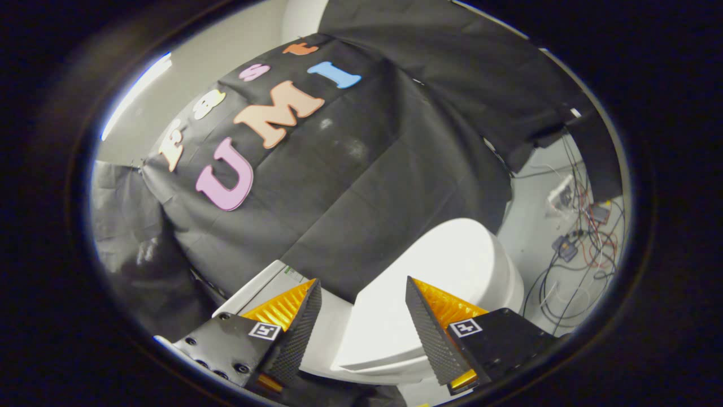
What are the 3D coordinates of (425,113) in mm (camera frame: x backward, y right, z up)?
(-726, 277, 522)

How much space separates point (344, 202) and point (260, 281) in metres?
0.43

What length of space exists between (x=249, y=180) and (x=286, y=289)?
1.672 feet

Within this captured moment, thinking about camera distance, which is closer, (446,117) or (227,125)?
(227,125)

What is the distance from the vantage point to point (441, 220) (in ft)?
2.43

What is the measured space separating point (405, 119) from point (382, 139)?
0.17 meters

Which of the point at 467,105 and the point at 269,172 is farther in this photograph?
the point at 467,105

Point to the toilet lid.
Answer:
[452, 260]

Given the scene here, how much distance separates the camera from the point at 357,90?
0.64 metres

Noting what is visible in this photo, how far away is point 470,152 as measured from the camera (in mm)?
763

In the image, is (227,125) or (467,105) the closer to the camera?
(227,125)

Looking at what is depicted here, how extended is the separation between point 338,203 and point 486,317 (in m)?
0.64

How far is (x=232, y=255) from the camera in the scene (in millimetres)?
600

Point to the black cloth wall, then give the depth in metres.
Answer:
(351, 186), 0.680 metres

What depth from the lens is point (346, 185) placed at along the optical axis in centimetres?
67.7

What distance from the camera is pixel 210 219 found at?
0.60 metres

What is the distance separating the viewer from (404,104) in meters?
0.71

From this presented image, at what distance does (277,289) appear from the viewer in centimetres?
35.9

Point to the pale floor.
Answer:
(531, 226)

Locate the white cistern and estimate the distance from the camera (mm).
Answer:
(265,289), 336 mm

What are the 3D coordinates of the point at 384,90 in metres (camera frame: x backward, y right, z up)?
(-0.674, 0.082, 0.629)
